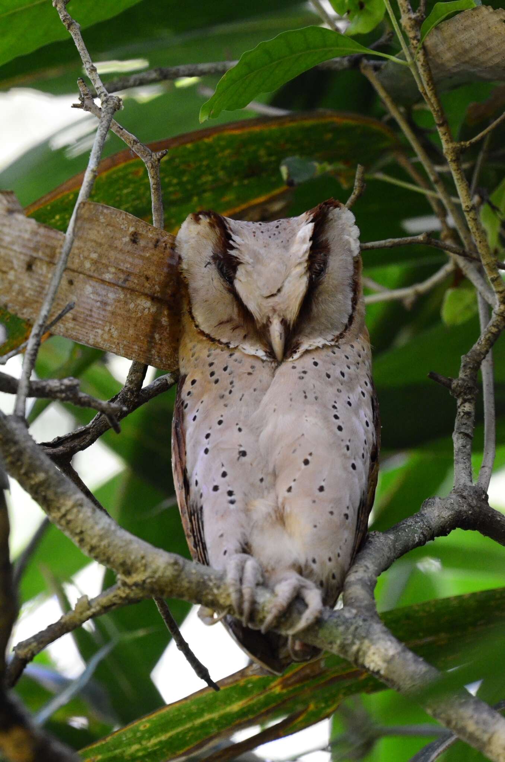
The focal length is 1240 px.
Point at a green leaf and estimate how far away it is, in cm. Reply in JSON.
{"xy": [219, 166], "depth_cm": 83.8}
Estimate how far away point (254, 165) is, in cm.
85.7
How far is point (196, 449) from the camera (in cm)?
64.7
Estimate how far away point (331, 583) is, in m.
0.61
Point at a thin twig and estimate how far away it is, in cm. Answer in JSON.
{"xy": [63, 256], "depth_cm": 53.8}
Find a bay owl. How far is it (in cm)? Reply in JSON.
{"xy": [275, 412], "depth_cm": 63.3}
